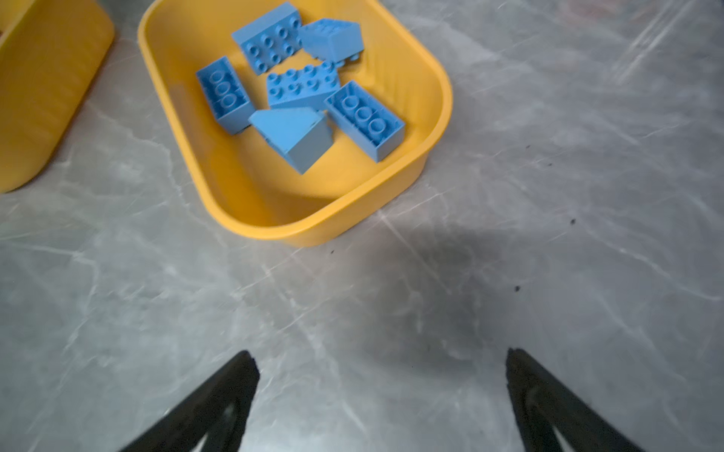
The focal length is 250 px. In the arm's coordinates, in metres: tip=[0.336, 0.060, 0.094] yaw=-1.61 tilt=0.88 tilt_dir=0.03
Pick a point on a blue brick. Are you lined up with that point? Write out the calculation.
Blue brick: pixel (267, 40)
Spot straight below the gripper: (385, 350)
Offset right in the image: about -0.104 m
Offset up in the image: about 0.247 m
Image right, in the arm's axes = (cos(yaw), sin(yaw)) = (cos(-1.61), sin(-1.61)) = (-0.039, -0.999)
Image up, in the arm's axes = (-sin(yaw), cos(yaw)) = (0.999, -0.039)
Move = offset right * image right + offset up * image up = -0.104 * (-0.039, -0.999) + 0.247 * (0.999, -0.039) = (0.251, 0.094) m
Goal = tip + move = (0.336, 0.060) + (0.251, 0.094) = (0.587, 0.154) m
Distance to move = sqrt(0.251^2 + 0.094^2) = 0.268 m
Lined up (within 0.02 m)? 0.268 >= 0.02, so no
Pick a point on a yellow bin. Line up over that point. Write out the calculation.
Yellow bin: pixel (270, 203)
Spot straight below the gripper: (385, 350)
Offset right in the image: about -0.091 m
Offset up in the image: about 0.102 m
Image right, in the arm's axes = (cos(yaw), sin(yaw)) = (cos(-1.61), sin(-1.61)) = (-0.039, -0.999)
Image up, in the arm's axes = (-sin(yaw), cos(yaw)) = (0.999, -0.039)
Move = offset right * image right + offset up * image up = -0.091 * (-0.039, -0.999) + 0.102 * (0.999, -0.039) = (0.105, 0.087) m
Goal = tip + move = (0.336, 0.060) + (0.105, 0.087) = (0.441, 0.147) m
Distance to move = sqrt(0.105^2 + 0.087^2) = 0.136 m
Lined up before moving (within 0.02 m)? 0.136 >= 0.02, so no
